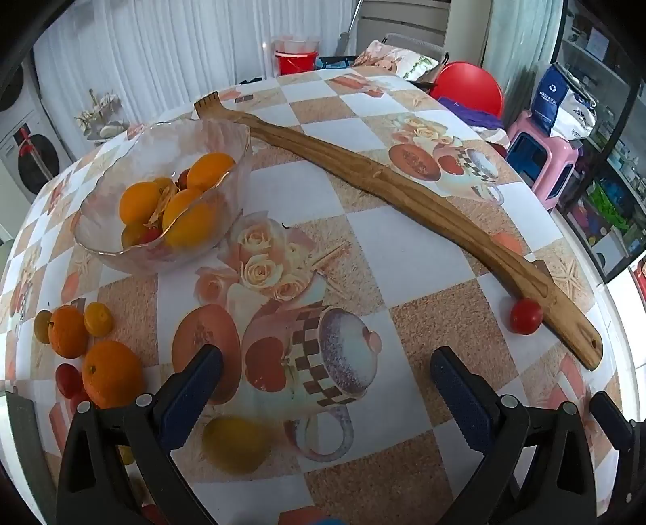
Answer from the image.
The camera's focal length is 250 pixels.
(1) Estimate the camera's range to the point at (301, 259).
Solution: 13.8 cm
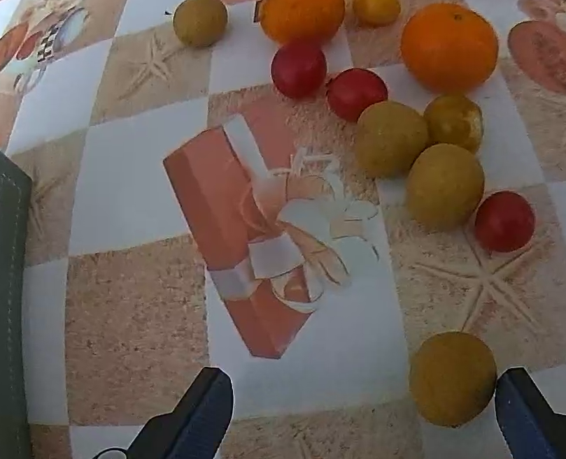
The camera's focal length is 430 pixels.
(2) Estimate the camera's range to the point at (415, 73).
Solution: 15.4 cm
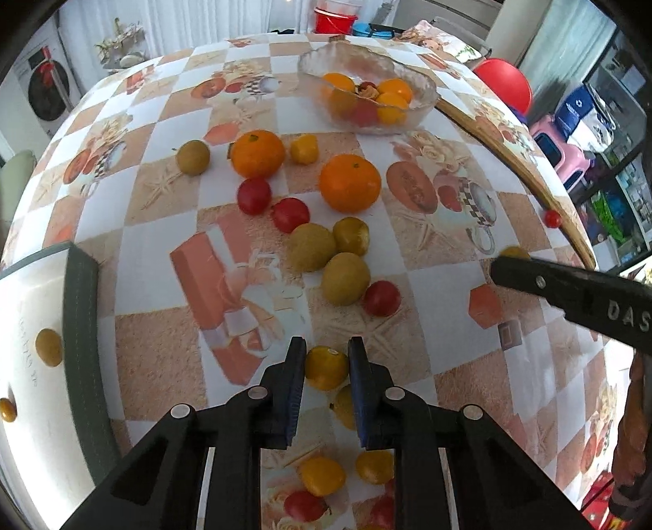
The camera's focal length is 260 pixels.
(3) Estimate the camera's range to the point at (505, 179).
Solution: 21.1 cm
